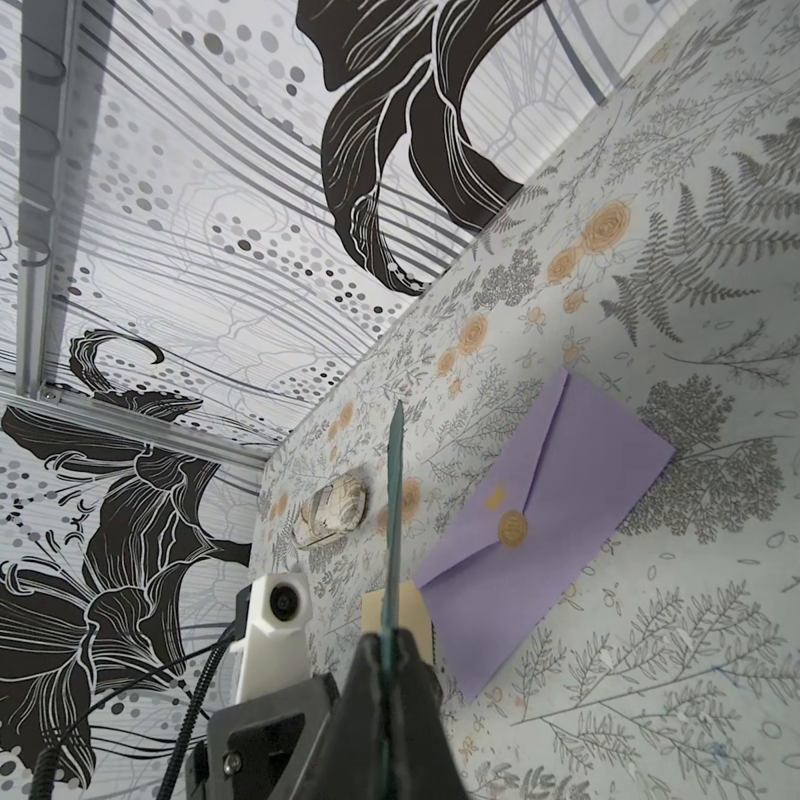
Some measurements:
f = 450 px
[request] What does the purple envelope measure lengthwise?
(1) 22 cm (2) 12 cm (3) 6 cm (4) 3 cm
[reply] 1
